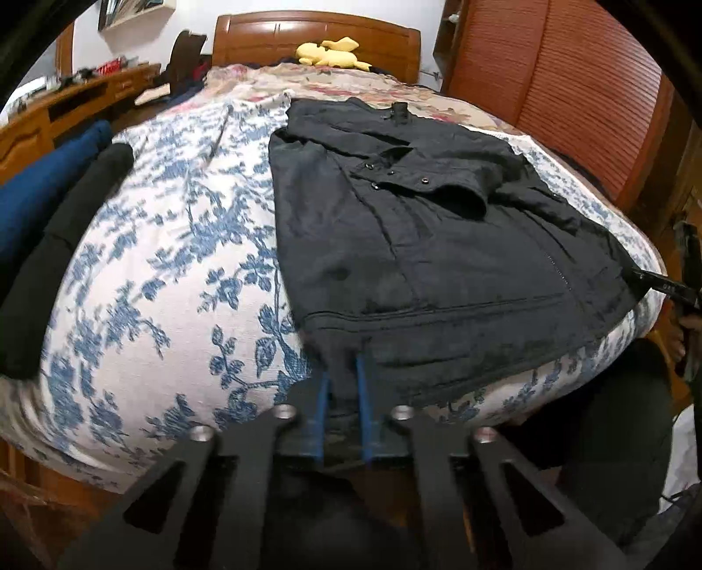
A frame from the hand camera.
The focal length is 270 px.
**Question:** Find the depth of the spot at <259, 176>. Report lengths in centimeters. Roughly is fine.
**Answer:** I'd estimate 28 centimeters.

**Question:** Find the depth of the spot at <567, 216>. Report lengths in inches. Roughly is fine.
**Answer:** About 10 inches.

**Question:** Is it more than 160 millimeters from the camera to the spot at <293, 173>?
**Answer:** Yes

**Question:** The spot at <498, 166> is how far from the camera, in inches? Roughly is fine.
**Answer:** Estimated at 12 inches.

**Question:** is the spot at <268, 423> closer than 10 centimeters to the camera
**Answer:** Yes

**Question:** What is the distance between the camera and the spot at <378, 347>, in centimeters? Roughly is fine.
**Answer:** Around 12 centimeters.

